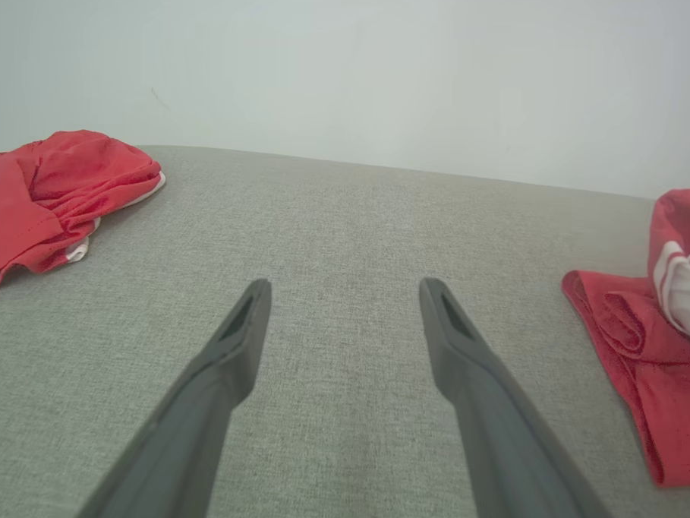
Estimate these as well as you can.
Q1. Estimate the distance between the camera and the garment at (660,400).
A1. I'd say 7.4 inches.

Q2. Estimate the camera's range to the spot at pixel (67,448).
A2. About 6.2 inches from the camera.

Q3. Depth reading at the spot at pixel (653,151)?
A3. I'd say 23.9 inches.

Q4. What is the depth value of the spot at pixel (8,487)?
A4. Roughly 5.7 inches.

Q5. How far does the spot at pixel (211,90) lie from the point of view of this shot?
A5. It's roughly 23.5 inches from the lens.

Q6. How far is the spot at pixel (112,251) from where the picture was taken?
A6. 10.4 inches, roughly.

